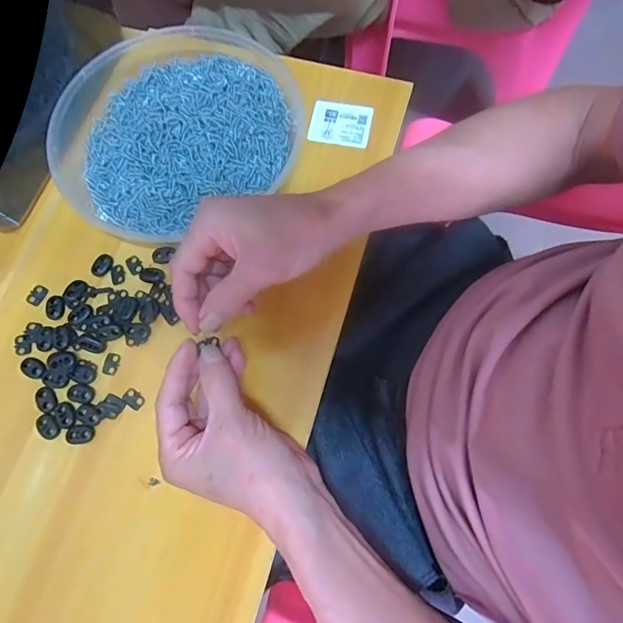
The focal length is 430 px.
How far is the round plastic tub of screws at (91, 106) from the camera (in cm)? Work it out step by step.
Edge pixels: (46, 133), (304, 133)
Physical size: about 24.6 cm
Apparent size = 304 - 46 = 258 px
Depth = focal length * physical size / apparent size = 430 * 24.6 / 258 = 41.0 cm
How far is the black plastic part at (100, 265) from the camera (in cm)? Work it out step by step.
Edge pixels: (110, 255), (94, 275)
Physical size: about 2.3 cm
Apparent size = sqrt((110 - 94)^2 + (275 - 255)^2) = 26 px
Depth = focal length * physical size / apparent size = 430 * 2.3 / 26 = 38.0 cm
